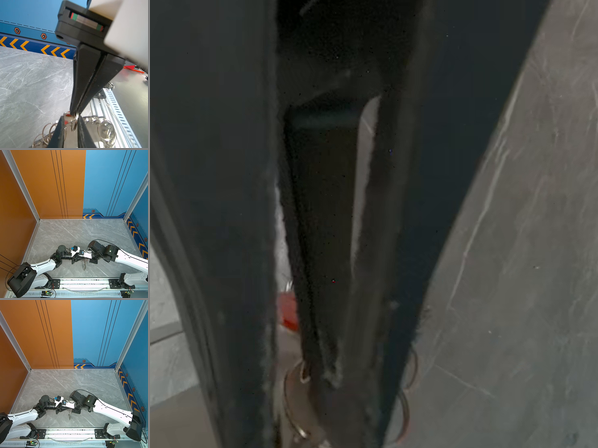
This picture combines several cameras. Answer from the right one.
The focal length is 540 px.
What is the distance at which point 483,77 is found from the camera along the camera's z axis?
0.073 m

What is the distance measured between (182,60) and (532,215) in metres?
0.272

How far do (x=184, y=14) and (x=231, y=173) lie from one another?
1.6 cm

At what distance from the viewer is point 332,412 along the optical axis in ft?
0.312

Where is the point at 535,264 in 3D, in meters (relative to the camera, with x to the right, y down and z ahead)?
(0.080, 0.020, 0.304)

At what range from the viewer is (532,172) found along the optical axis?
1.010 feet

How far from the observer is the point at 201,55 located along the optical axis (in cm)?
5.3

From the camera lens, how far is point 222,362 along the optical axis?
67 mm

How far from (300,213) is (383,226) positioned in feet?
0.100

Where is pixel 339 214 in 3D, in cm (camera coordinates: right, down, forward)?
(-0.8, -0.2, 10.5)

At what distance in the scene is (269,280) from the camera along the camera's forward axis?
6.6cm

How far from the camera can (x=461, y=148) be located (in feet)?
0.246

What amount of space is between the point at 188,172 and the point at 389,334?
38 mm

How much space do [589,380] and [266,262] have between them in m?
0.280

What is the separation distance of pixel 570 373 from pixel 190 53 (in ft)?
0.955

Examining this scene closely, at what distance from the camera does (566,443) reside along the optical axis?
300 mm

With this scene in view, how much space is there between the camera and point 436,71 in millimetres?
69

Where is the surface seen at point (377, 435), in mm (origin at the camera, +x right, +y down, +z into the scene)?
(0, 31, 87)
